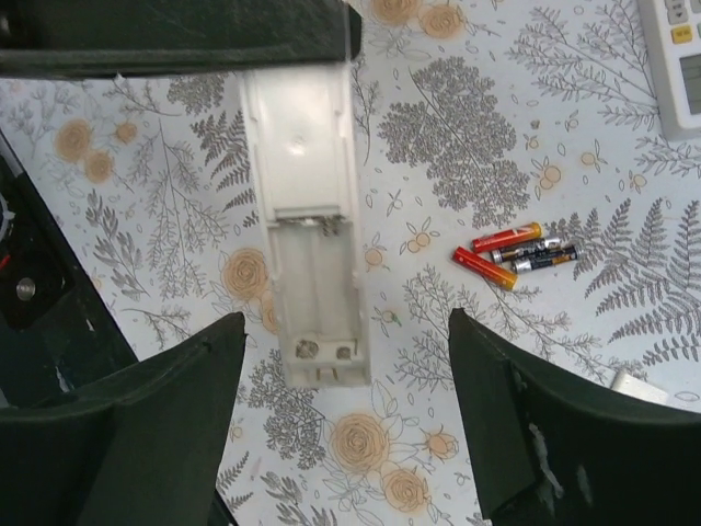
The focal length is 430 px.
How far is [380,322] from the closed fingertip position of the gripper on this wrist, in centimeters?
15.2

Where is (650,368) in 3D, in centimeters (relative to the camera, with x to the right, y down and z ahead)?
(18.1, 6.1, 25.8)

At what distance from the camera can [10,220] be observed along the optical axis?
371 mm

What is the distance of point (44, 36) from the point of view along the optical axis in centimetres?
9.6

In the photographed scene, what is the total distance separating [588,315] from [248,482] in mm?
259

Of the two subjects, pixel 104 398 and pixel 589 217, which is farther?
pixel 589 217

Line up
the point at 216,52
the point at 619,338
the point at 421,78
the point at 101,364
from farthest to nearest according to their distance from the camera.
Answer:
the point at 101,364 → the point at 421,78 → the point at 619,338 → the point at 216,52

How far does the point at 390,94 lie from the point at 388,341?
0.180 m

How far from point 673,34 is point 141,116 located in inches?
15.46

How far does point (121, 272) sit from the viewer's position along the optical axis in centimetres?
35.3

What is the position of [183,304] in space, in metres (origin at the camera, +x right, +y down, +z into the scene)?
(-0.131, 0.028, 0.336)

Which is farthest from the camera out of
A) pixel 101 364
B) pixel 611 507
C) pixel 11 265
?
pixel 11 265

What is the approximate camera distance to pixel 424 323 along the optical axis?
0.958 feet

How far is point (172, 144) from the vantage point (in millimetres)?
358

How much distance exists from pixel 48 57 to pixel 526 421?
12.6 cm

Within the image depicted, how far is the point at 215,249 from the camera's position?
13.22 inches

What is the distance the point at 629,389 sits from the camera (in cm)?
25.6

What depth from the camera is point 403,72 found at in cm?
31.8

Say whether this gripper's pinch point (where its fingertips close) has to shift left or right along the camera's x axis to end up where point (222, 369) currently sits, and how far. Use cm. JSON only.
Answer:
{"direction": "left", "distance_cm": 3.5}

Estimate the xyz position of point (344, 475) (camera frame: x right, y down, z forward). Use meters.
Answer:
(-0.004, 0.141, 0.292)

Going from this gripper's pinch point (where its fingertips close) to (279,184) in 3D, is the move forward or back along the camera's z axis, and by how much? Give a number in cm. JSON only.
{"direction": "back", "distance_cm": 3.2}

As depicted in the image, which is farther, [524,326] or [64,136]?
[64,136]

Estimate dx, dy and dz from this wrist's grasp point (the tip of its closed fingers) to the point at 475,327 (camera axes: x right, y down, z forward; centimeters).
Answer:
(3.8, -0.2, -2.3)

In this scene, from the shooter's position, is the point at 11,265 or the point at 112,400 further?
the point at 11,265

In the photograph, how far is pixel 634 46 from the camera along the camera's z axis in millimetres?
283

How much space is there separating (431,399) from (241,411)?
0.138 metres

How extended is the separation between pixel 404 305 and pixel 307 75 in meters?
0.209
